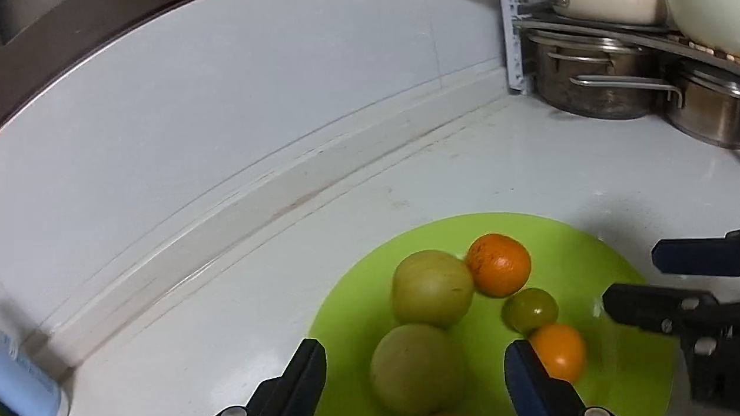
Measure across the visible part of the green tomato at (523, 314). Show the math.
Real span ≈ 3.2 cm
Edge pixels: (505, 325), (553, 297)
Apparent span = √((553 - 505)² + (325 - 297)²) = 56 px
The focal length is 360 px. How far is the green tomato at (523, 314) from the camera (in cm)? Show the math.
Distance from the camera = focal length × real span / apparent span = 360 × 3.2 / 56 = 20.6 cm
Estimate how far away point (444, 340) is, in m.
0.17
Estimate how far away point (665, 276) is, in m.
0.22
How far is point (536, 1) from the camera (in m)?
0.43
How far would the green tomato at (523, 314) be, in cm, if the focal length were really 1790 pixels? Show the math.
Distance from the camera = focal length × real span / apparent span = 1790 × 3.2 / 56 = 102.3 cm
